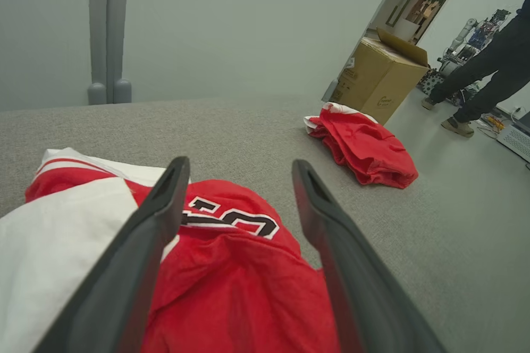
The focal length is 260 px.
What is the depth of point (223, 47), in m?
0.674
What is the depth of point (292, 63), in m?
0.863
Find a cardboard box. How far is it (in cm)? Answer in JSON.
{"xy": [375, 86], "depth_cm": 99.9}
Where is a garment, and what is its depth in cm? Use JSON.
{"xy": [368, 150], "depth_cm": 33.9}
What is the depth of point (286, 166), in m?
0.320
